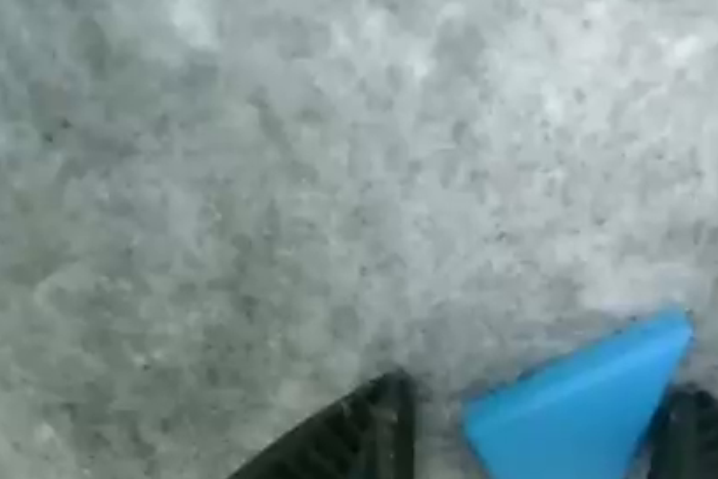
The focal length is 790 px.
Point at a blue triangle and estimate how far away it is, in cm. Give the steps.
Location: (556, 437)
Opposite edges: (493, 392), (633, 455)
Size in the image = sqrt((633 - 493)^2 + (455 - 392)^2) = 154 px
Real size ≈ 2.2 cm
Depth = focal length * real size / size in the image = 790 * 2.2 / 154 = 11.3 cm
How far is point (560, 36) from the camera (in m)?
0.102
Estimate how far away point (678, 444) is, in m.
0.105
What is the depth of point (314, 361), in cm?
11.7
